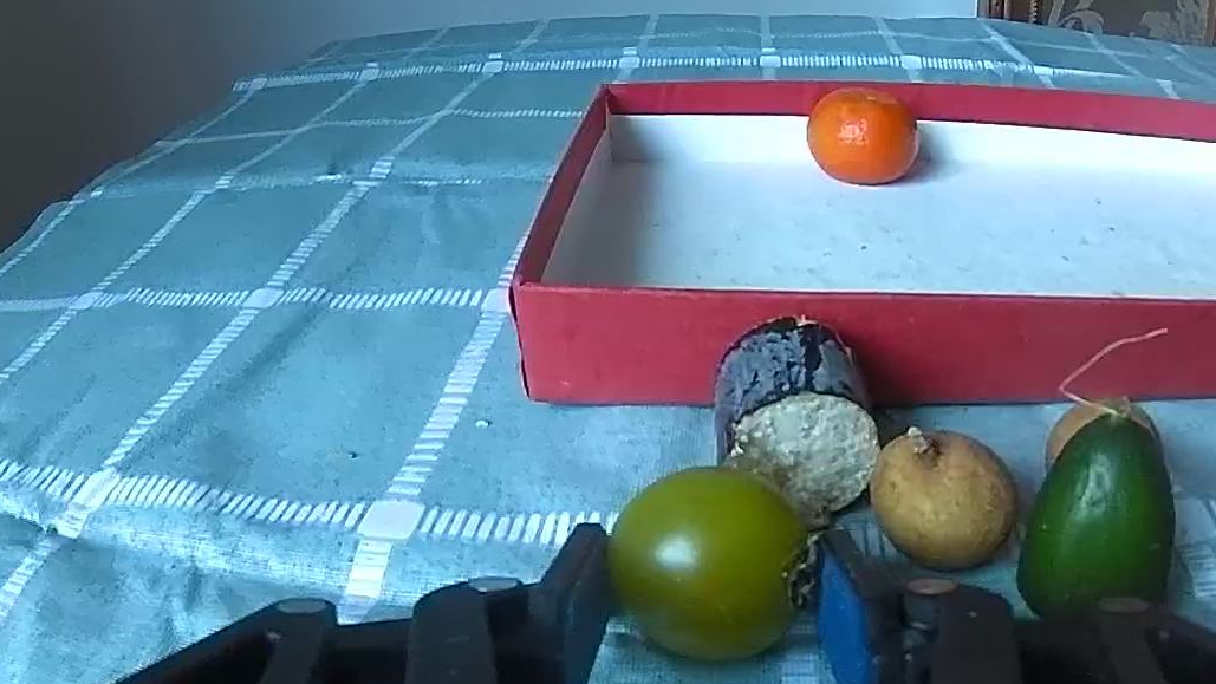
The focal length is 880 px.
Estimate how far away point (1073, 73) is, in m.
0.529
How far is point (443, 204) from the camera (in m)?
0.343
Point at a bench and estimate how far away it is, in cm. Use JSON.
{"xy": [188, 318], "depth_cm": 26.7}
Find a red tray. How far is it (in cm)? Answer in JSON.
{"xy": [1003, 347], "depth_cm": 20.6}
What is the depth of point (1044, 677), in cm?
9.0
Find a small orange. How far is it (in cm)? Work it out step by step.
Pixel: (862, 135)
Endpoints: (807, 135), (918, 135)
Size in pixels = 918 - 807 = 111 px
Actual size ≈ 4.4 cm
Depth = focal length · actual size / size in pixels = 880 · 4.4 / 111 = 34.9 cm
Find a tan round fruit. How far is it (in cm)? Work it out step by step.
Pixel: (941, 499)
Endpoints: (870, 482), (1017, 519)
Size in pixels = √((1017 - 870)² + (519 - 482)²) = 152 px
Actual size ≈ 3.0 cm
Depth = focal length · actual size / size in pixels = 880 · 3.0 / 152 = 17.4 cm
